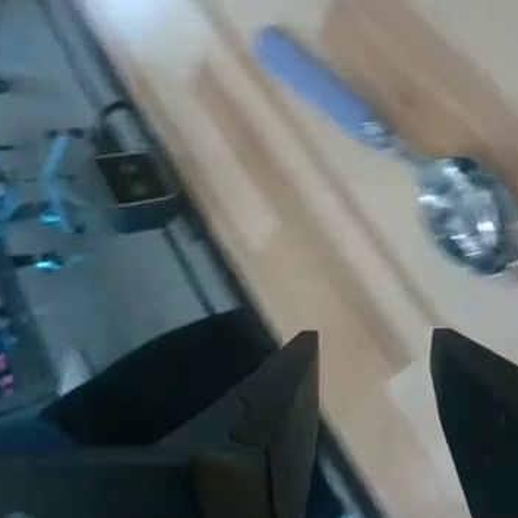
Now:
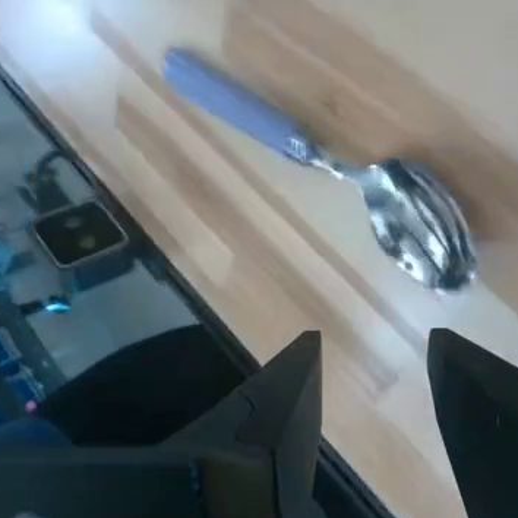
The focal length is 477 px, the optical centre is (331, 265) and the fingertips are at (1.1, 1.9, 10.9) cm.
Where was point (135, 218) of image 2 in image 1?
[184, 177]
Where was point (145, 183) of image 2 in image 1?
[205, 147]
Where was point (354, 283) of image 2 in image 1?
[392, 263]
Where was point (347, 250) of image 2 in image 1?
[392, 233]
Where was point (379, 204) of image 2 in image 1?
[438, 191]
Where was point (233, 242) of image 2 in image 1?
[281, 212]
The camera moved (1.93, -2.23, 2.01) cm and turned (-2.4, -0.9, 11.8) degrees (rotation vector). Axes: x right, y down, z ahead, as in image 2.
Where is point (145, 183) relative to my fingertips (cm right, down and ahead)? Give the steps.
Same point in image 1: (205, 147)
Lens distortion: small
Corrected for the turn = (205, 147) rotated by (2.4, 0.9, -11.8) degrees = (188, 154)
Disparity in x = 188 - 145 = 43 px
Pixels from centre = 188 - 331 = -143 px
Depth = (focal length * move right - pixels from centre * move ahead) / disparity = (477 * 1.93 - (-143) * 2.01) / 43 = (920.61 - (-287.43)) / 43 = 1208.04 / 43 = 28.1 cm
Right of the camera = (x - centre x) * depth / focal length = (145 - 331) * 28.1 / 477 = -11.0 cm
Down from the camera = (y - centre y) * depth / focal length = (183 - 265) * 28.1 / 477 = -4.8 cm
Offset = (right, down, depth) - fingertips = (-11.0, -4.8, 28.1) - (1.1, 1.9, 10.9) = (-12.1, -6.7, 17.2) cm
Would the fingertips close on that exact spot? no
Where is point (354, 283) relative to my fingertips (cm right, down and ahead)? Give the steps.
Same point in image 1: (392, 263)
Lens distortion: small
Corrected for the turn = (392, 263) rotated by (2.4, 0.9, -11.8) degrees = (396, 230)
Disparity in y = 230 - 283 = -53 px
Pixels from centre = 230 - 265 = -35 px
Depth = (focal length * move down - pixels from centre * move ahead) / disparity = (477 * (-2.23) - (-35) * 2.01) / (-53) = (-1063.71 - (-70.35)) / (-53) = -993.36 / (-53) = 18.7 cm
Right of the camera = (x - centre x) * depth / focal length = (354 - 331) * 18.7 / 477 = 0.9 cm
Down from the camera = (y - centre y) * depth / focal length = (283 - 265) * 18.7 / 477 = 0.7 cm
Offset = (right, down, depth) - fingertips = (0.9, 0.7, 18.7) - (1.1, 1.9, 10.9) = (-0.2, -1.2, 7.8) cm
Would the fingertips close on that exact spot? no
